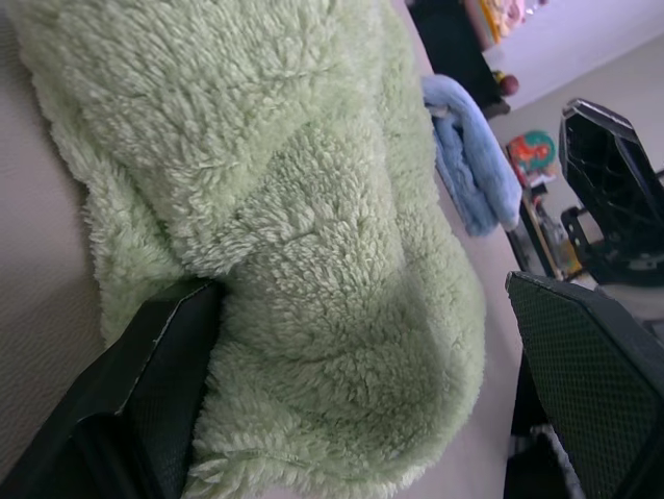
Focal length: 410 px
When the point at (x=448, y=352) and the point at (x=45, y=180) are compared by camera distance, the farther is the point at (x=448, y=352).
The distance from the camera to the point at (x=377, y=343) is 88 millimetres.
The range from the camera to the point at (x=9, y=118) is 72 millimetres.
The point at (x=209, y=280) is at a depth of 84 millimetres.
